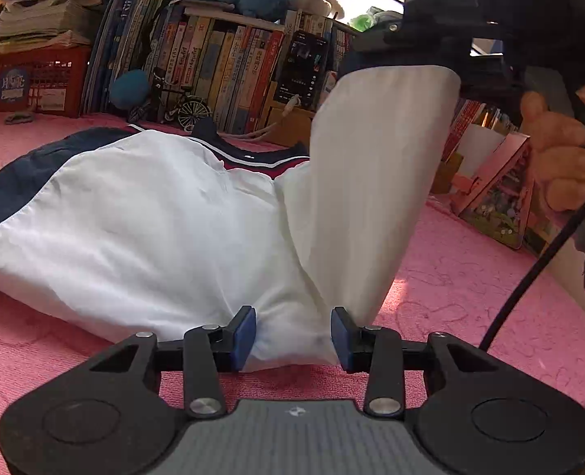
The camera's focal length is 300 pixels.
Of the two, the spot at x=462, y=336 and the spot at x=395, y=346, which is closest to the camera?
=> the spot at x=395, y=346
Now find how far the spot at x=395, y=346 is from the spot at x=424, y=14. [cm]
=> 13.8 cm
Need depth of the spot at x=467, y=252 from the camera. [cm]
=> 40.3 cm
